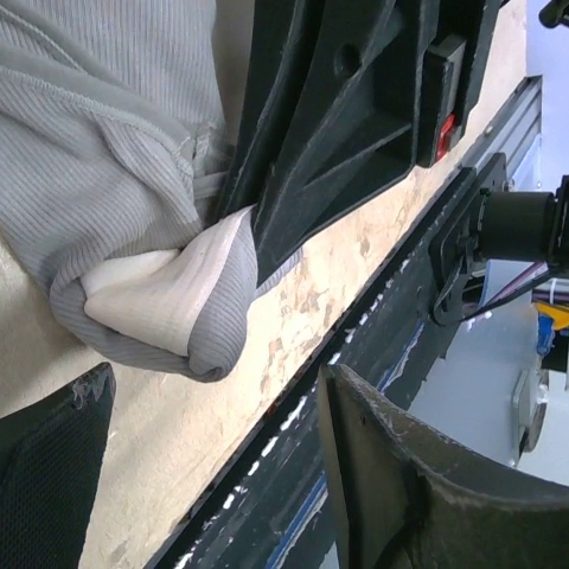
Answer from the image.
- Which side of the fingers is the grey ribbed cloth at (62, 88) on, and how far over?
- left: 4.5 centimetres
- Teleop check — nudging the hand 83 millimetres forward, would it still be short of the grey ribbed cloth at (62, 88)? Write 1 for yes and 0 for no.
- 0
